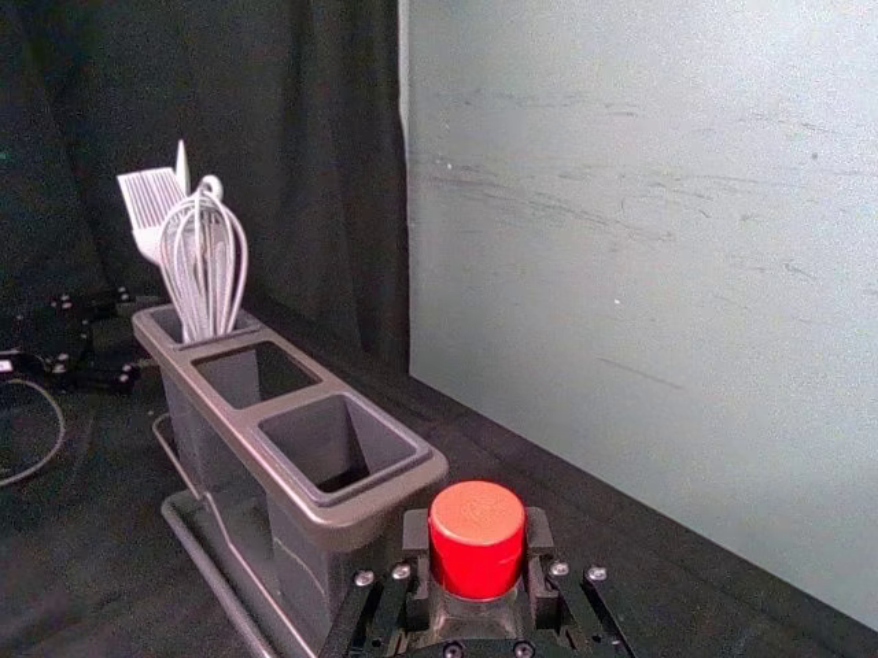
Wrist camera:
Question: width check, the red cap located at <476, 517> vs 5 centimeters: is it wider
Reply YES or NO.
Answer: NO

Question: Find the depth of the red cap located at <476, 517>. Answer in cm. Leave out the unit.
Answer: 13.7

